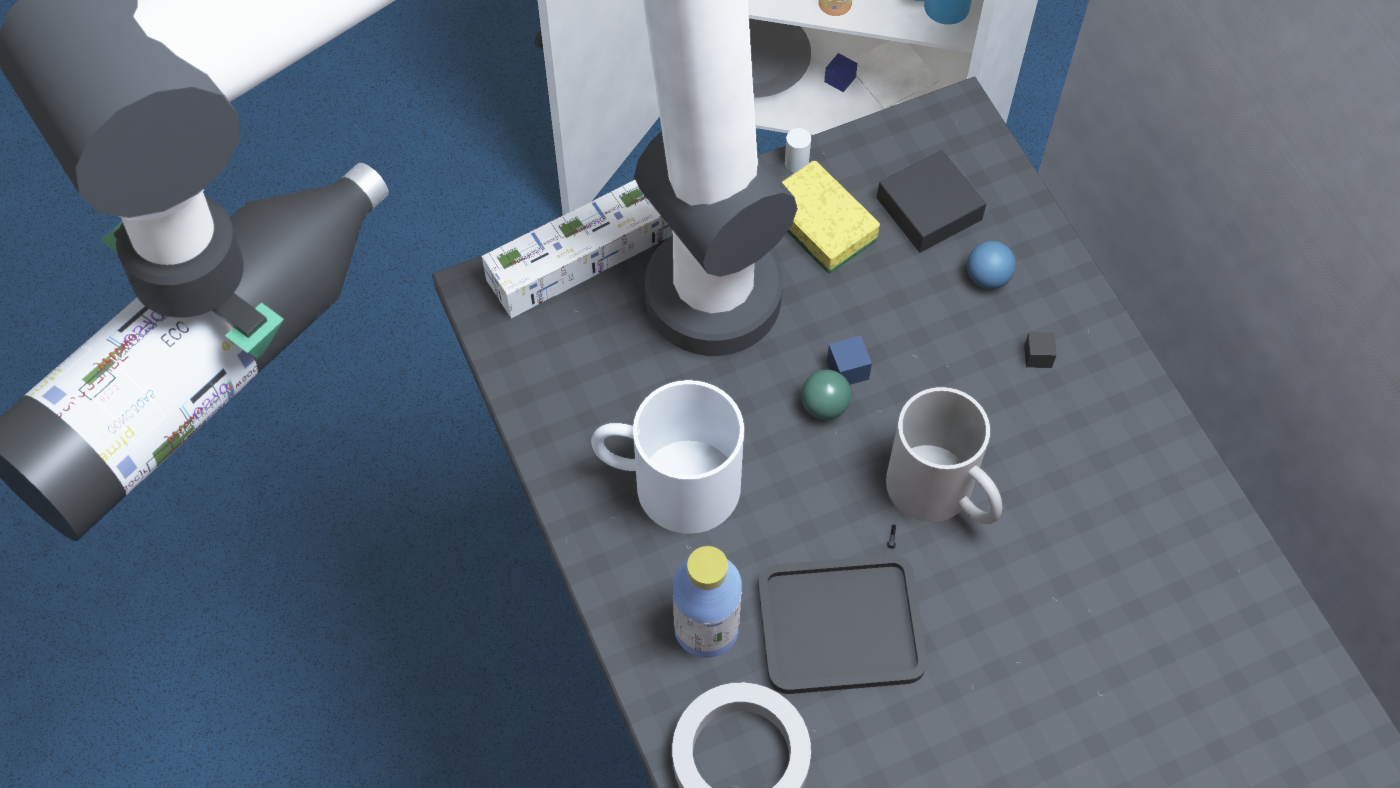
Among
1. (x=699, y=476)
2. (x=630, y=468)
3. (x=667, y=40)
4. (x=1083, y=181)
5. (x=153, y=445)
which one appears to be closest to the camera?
(x=153, y=445)

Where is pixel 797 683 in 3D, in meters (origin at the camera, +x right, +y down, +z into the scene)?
(0.077, 0.229, 1.390)

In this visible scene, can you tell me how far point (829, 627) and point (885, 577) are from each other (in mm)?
64

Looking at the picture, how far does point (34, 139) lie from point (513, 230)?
2.555 ft

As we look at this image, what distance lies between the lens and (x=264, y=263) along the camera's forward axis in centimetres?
113.6

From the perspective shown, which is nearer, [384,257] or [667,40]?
[667,40]

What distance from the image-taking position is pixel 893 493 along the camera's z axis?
1465 mm

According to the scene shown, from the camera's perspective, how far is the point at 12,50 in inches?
36.61

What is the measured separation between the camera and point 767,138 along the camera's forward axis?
2.768 metres

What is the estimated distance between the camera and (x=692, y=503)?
141.0 cm

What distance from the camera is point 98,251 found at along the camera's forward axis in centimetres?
266.6

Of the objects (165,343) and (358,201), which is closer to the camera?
(165,343)

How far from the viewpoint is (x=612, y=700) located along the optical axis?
7.665ft

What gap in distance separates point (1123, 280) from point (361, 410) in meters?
1.176

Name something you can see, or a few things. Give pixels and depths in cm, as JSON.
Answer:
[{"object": "box", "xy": [931, 201], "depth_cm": 158.7}, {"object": "cube", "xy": [1040, 350], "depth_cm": 152.0}]

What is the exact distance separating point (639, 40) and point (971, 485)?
1.306m

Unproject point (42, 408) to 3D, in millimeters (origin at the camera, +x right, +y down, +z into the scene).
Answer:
(-401, 9, 1074)

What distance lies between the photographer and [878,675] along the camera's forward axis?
139.4 centimetres
